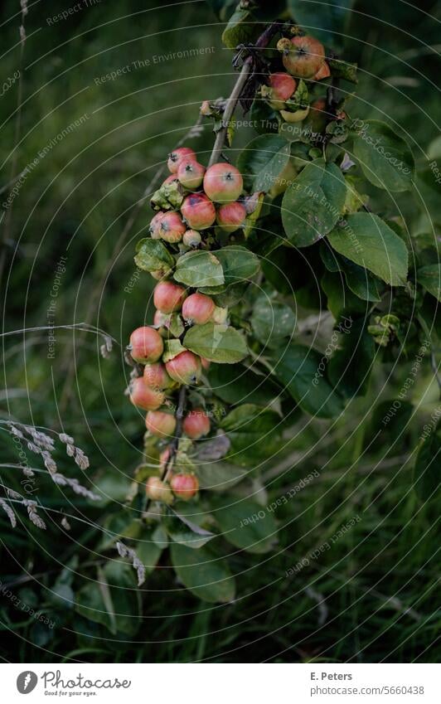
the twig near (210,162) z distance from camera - 37.0 in
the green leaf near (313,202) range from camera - 36.8 in
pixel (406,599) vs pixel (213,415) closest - pixel (213,415)
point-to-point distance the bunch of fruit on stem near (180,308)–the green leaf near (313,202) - 6.1 in
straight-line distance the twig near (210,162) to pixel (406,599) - 23.6 in
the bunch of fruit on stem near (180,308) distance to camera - 36.9 in
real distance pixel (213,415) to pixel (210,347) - 5.8 in
